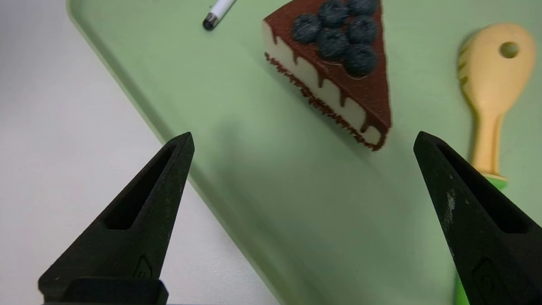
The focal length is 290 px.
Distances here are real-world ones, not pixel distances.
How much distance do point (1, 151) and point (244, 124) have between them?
178 millimetres

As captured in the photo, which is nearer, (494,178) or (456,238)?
(456,238)

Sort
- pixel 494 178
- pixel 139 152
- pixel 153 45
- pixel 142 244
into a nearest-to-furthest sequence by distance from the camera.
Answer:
pixel 142 244 < pixel 494 178 < pixel 139 152 < pixel 153 45

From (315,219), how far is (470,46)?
14.0 centimetres

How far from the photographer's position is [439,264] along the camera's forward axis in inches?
6.13

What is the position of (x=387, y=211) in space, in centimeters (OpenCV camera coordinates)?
(6.8, 3.4, 16.6)

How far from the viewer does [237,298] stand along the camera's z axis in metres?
0.165

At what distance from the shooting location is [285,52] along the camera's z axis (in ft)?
0.530

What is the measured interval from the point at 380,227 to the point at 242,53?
0.146m

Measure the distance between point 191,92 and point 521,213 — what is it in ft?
0.610

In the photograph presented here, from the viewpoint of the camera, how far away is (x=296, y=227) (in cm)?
17.0

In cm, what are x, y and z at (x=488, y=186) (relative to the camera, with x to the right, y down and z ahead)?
(6.4, 1.0, 8.3)

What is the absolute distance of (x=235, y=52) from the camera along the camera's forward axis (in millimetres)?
206

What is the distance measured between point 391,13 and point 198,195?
0.594ft

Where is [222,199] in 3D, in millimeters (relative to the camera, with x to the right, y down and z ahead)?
(-30, 29, 180)

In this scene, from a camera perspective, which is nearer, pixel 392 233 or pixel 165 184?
pixel 165 184

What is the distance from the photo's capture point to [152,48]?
21.6cm

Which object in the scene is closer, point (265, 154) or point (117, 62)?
point (265, 154)

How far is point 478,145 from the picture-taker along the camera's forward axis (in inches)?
6.38

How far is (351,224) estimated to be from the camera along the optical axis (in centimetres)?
16.7

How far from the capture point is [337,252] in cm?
16.4

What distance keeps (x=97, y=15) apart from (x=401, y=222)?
0.268 metres

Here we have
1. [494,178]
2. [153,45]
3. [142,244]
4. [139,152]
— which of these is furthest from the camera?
[153,45]
